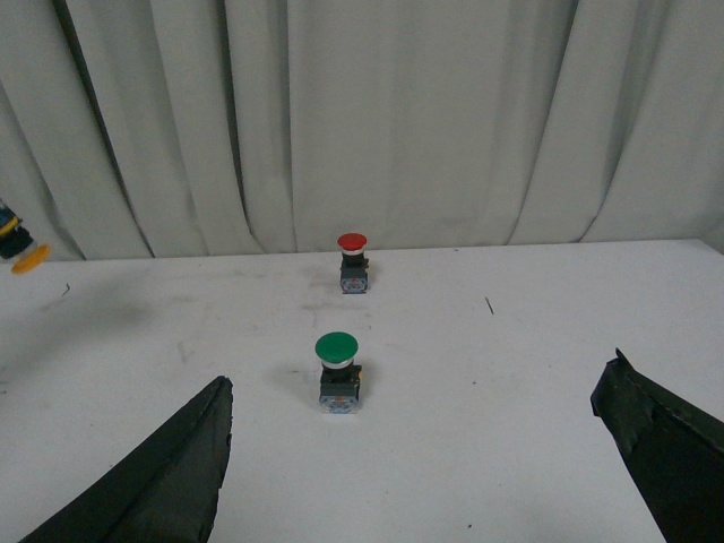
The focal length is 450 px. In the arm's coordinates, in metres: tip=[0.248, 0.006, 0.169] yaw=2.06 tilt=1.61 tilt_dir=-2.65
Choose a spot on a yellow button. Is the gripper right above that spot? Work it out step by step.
Yellow button: pixel (25, 263)
Spot straight below the gripper: below the image
Gap right in the image ≈ -0.325 m
Gap up in the image ≈ 0.291 m
Image right, in the arm's axes = (cos(yaw), sin(yaw)) = (cos(2.06), sin(2.06)) = (-0.470, 0.883)
Image up, in the arm's axes = (-sin(yaw), cos(yaw)) = (-0.883, -0.470)
Move = gap right * image right + gap up * image up = -0.325 * (-0.470, 0.883) + 0.291 * (-0.883, -0.470) = (-0.104, -0.424) m
Goal = tip + move = (0.248, 0.006) + (-0.104, -0.424) = (0.144, -0.418) m
Length of the move = sqrt((-0.104)^2 + (-0.424)^2) = 0.437 m
Lined up (within 0.02 m)? 0.437 >= 0.02, so no
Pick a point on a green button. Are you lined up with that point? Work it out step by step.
Green button: pixel (337, 367)
Spot straight below the gripper: below the image
Gap right in the image ≈ -0.037 m
Gap up in the image ≈ 0.233 m
Image right, in the arm's axes = (cos(yaw), sin(yaw)) = (cos(2.06), sin(2.06)) = (-0.470, 0.883)
Image up, in the arm's axes = (-sin(yaw), cos(yaw)) = (-0.883, -0.470)
Move = gap right * image right + gap up * image up = -0.037 * (-0.470, 0.883) + 0.233 * (-0.883, -0.470) = (-0.188, -0.142) m
Goal = tip + move = (0.248, 0.006) + (-0.188, -0.142) = (0.060, -0.136) m
Length of the move = sqrt((-0.188)^2 + (-0.142)^2) = 0.236 m
Lined up (within 0.02 m)? 0.236 >= 0.02, so no
